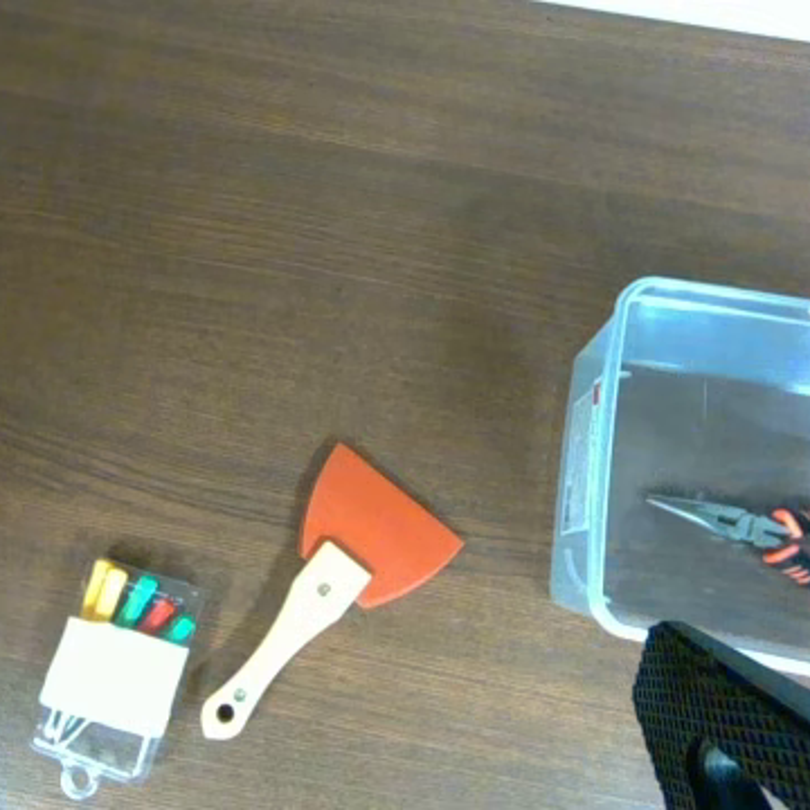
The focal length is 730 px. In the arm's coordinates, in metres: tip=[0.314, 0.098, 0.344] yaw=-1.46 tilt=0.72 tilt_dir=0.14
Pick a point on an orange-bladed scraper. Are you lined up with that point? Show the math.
Orange-bladed scraper: at (376, 543)
Where the gripper would land if lowered straight down: (303, 615)
Error right in the image ≈ 0.044 m
Error up in the image ≈ 0.042 m
Image right, in the arm's axes = (cos(yaw), sin(yaw)) = (cos(-1.46), sin(-1.46)) = (0.111, -0.994)
Image up, in the arm's axes = (-sin(yaw), cos(yaw)) = (0.994, 0.111)
Move = error right * image right + error up * image up = 0.044 * (0.111, -0.994) + 0.042 * (0.994, 0.111) = (0.047, -0.039) m
Target = tip + move = (0.314, 0.098) + (0.047, -0.039) = (0.361, 0.059) m
Distance to move = sqrt(0.047^2 + (-0.039)^2) = 0.061 m
Lined up (within 0.02 m)? 0.061 >= 0.02, so no
